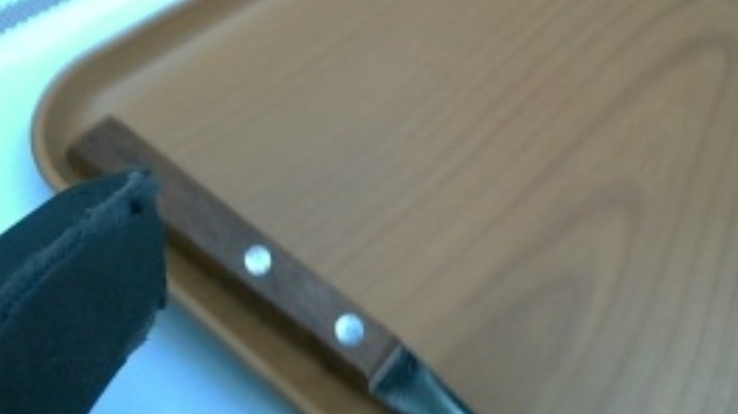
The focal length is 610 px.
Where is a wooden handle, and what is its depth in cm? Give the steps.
Location: (209, 226)
Edge pixels: (218, 270), (253, 225)
Size in pixels = sqrt((253 - 218)**2 + (270 - 225)**2) = 57 px
Actual size ~ 1.3 cm
Depth = focal length * actual size / size in pixels = 610 * 1.3 / 57 = 13.9 cm
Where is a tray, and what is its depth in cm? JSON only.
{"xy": [502, 91], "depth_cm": 20.3}
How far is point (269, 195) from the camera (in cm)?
16.4
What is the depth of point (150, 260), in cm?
7.9
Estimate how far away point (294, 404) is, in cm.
12.6
